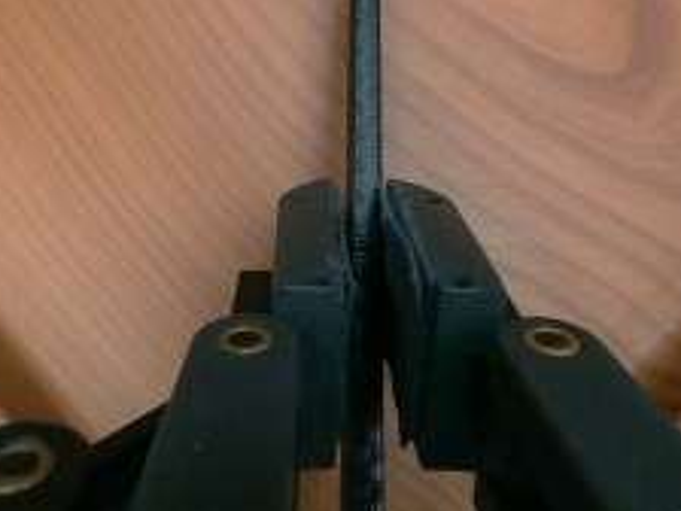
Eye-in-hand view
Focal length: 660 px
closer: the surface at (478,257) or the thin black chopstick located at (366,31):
surface at (478,257)
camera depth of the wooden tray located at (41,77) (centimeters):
11
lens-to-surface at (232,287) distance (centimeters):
11
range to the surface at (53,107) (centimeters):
11
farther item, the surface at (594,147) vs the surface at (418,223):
surface at (594,147)
